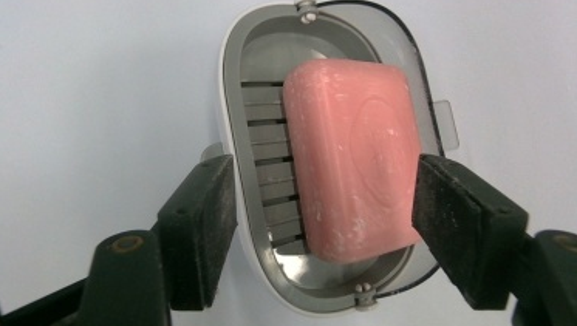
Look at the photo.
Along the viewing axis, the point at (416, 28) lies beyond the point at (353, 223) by 67 millimeters.
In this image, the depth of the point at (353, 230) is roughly 128 millimeters.
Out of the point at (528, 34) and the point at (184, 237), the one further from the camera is the point at (528, 34).
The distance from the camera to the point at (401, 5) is 198 millimeters.
